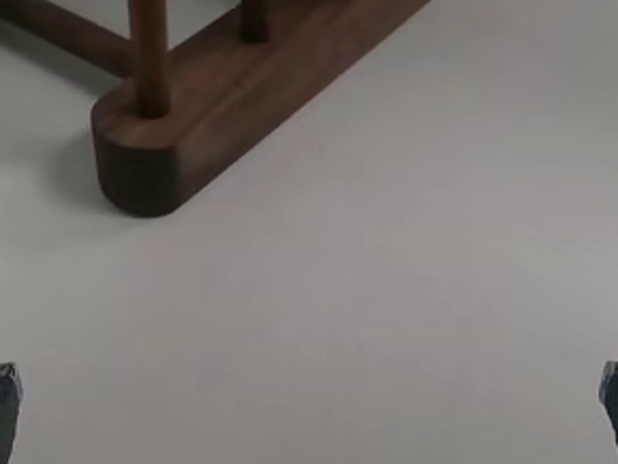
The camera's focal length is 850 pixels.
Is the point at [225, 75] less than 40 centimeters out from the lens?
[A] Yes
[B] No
A
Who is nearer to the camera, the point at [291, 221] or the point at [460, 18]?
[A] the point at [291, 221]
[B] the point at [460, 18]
A
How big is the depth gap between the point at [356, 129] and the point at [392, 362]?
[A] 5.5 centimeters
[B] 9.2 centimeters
A
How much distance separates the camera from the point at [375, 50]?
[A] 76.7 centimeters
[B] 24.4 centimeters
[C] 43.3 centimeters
B
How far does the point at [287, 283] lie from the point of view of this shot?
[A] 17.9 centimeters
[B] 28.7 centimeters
A
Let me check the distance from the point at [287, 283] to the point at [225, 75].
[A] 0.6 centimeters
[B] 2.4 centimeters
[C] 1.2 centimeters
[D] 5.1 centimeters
D
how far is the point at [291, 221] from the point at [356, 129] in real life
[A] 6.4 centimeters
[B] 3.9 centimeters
B
